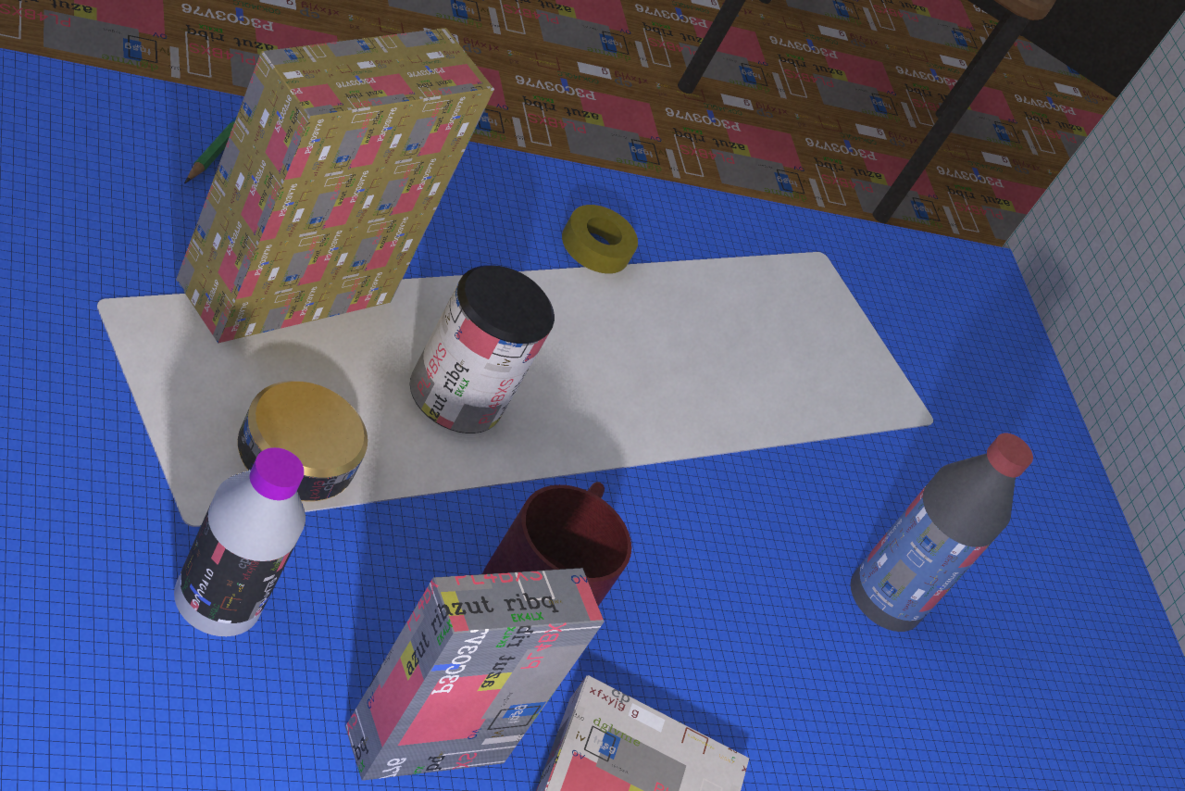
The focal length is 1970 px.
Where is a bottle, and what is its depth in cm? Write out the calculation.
Position in the image: (940, 535)
Edges: (914, 501), (978, 557)
Span in the image = √((978 - 914)² + (557 - 501)²) = 85 px
True span ≈ 6.1 cm
Depth = focal length × true span / span in the image = 1970 × 6.1 / 85 = 141.4 cm
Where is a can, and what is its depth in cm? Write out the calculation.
Position in the image: (306, 434)
Edges: (249, 407), (357, 469)
Span in the image = √((357 - 249)² + (469 - 407)²) = 125 px
True span ≈ 8.4 cm
Depth = focal length × true span / span in the image = 1970 × 8.4 / 125 = 132.4 cm
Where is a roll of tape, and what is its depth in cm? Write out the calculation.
Position in the image: (594, 249)
Edges: (568, 221), (631, 257)
Span in the image = √((631 - 568)² + (257 - 221)²) = 73 px
True span ≈ 6.0 cm
Depth = focal length × true span / span in the image = 1970 × 6.0 / 73 = 161.9 cm
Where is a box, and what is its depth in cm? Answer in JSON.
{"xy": [472, 671], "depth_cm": 115.6}
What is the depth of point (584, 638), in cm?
117.2
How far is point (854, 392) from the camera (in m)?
1.666
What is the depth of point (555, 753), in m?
1.269
